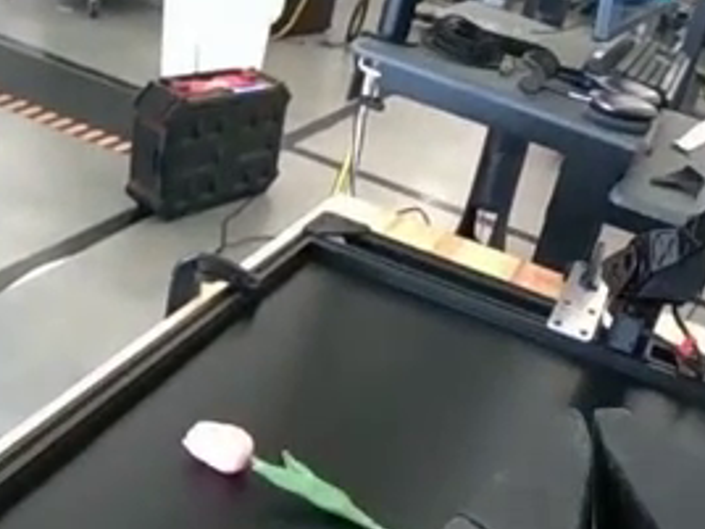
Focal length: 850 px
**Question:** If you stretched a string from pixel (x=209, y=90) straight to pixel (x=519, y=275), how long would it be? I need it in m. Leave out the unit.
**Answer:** 1.95

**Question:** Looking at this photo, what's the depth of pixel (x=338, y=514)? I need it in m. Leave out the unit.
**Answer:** 0.63

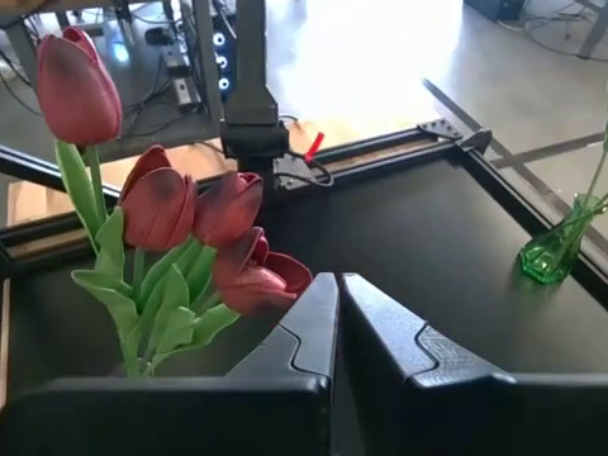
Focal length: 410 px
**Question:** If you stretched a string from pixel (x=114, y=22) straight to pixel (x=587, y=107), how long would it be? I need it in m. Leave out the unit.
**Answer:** 2.72

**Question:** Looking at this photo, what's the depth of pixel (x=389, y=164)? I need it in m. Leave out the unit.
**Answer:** 0.68

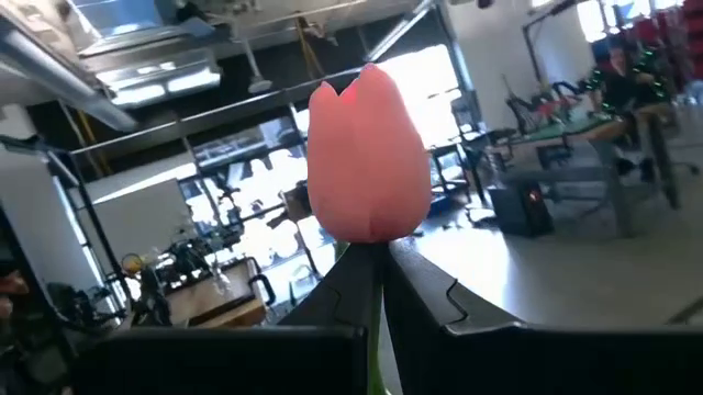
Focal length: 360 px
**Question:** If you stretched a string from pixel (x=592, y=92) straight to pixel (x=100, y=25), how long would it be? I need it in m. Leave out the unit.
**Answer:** 3.54

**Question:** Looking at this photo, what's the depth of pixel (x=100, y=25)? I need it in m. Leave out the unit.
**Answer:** 2.18

